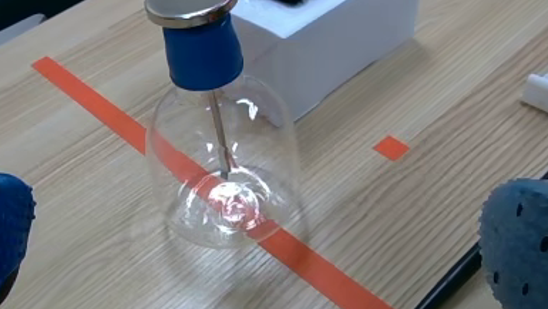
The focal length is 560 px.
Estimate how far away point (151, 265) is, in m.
0.360
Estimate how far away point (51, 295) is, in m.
0.355
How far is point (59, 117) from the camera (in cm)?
47.9
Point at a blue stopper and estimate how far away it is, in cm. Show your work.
Position in the image: (205, 53)
Edge pixels: (168, 63), (239, 49)
Size in pixels = √((239 - 168)² + (63 - 49)²) = 72 px
Real size ≈ 3.7 cm
Distance = focal length · real size / size in pixels = 560 · 3.7 / 72 = 28.8 cm
